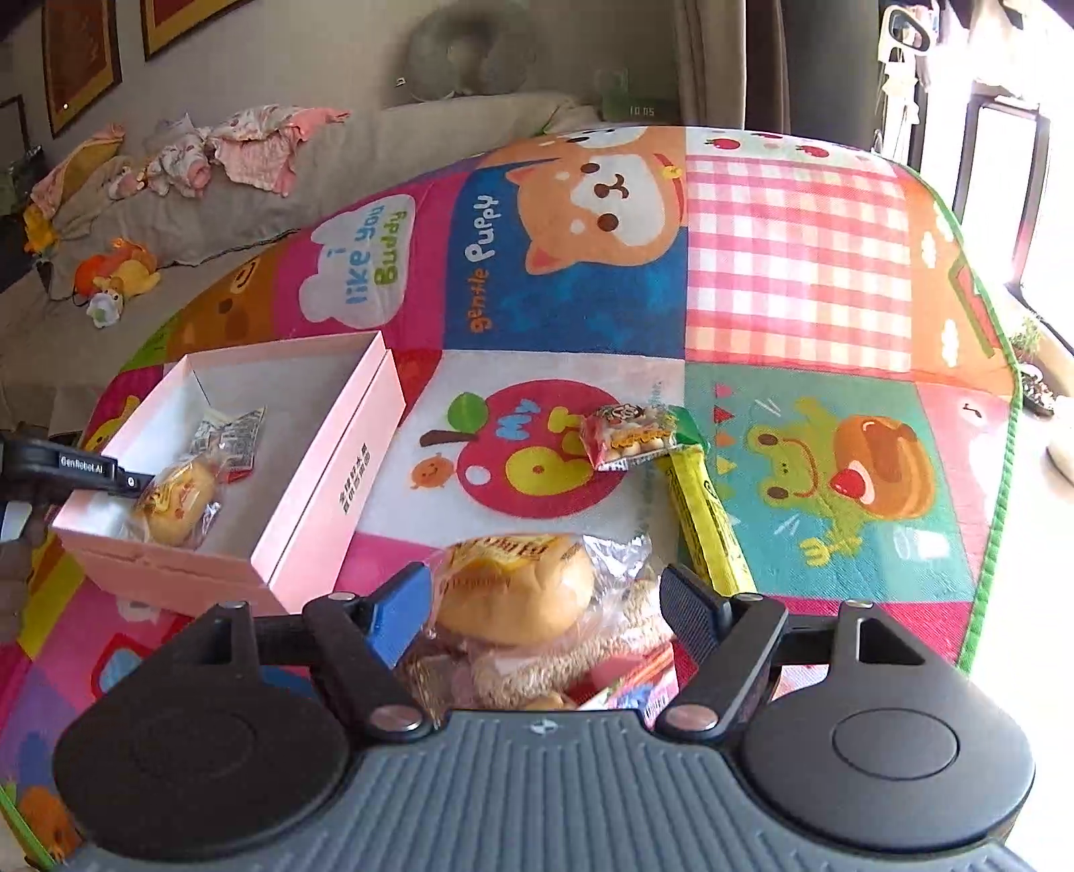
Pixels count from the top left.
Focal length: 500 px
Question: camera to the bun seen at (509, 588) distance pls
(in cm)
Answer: It's about 19.0 centimeters away.

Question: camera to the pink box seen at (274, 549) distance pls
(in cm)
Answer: It's about 20.1 centimeters away.

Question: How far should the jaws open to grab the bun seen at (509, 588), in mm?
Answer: Around 62 millimeters, I'd say.

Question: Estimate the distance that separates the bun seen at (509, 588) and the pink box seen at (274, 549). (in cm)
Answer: approx 10.9 centimeters

